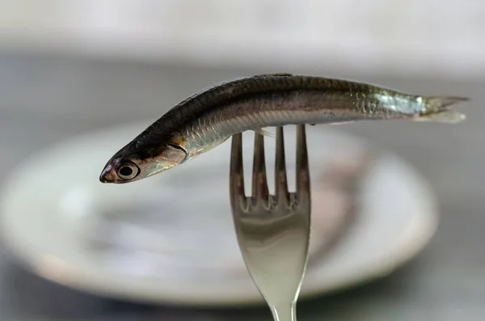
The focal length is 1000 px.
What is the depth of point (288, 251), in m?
0.302
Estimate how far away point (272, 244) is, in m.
0.301
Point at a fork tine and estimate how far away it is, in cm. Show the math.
Position in the image: (302, 168)
Edge pixels: (301, 124), (304, 206)
Size in pixels = √((304 − 301)² + (206 − 124)²) = 82 px
True size ≈ 2.5 cm
Depth = focal length × true size / size in pixels = 1000 × 2.5 / 82 = 30.5 cm
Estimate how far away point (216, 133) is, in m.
0.267
